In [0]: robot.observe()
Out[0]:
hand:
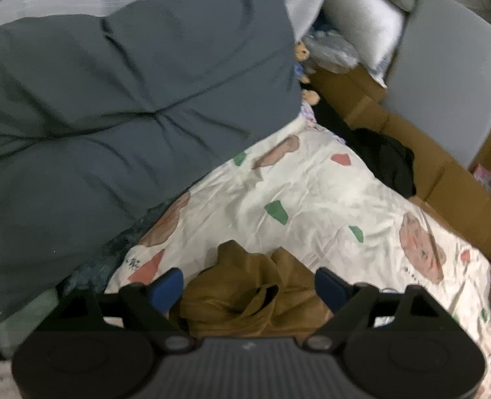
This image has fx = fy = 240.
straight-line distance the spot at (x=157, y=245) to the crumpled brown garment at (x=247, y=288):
212 millimetres
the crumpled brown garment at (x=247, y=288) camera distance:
344 millimetres
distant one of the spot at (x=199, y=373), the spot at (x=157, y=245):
the spot at (x=157, y=245)
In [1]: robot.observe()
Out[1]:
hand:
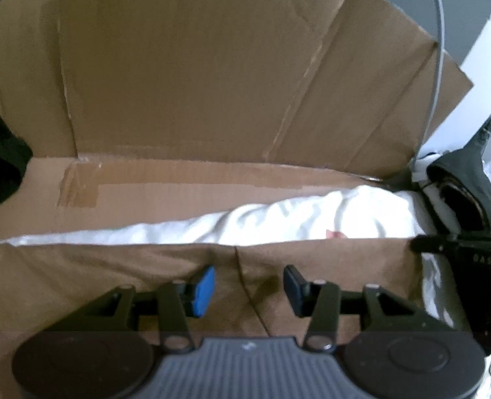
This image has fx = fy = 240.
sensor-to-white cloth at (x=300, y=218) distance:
195 millimetres
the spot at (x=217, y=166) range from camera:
247 millimetres
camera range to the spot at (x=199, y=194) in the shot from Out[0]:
567 millimetres
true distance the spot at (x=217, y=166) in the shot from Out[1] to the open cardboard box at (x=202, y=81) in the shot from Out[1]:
92 millimetres
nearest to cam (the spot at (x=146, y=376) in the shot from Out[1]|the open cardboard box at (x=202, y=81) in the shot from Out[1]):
the spot at (x=146, y=376) in the shot from Out[1]
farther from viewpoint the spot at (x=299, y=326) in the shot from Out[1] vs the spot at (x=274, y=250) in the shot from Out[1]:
the spot at (x=274, y=250) in the shot from Out[1]
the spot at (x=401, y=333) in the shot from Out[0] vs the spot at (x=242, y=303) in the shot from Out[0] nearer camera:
the spot at (x=401, y=333) in the shot from Out[0]
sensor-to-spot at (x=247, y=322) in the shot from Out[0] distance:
303 millimetres
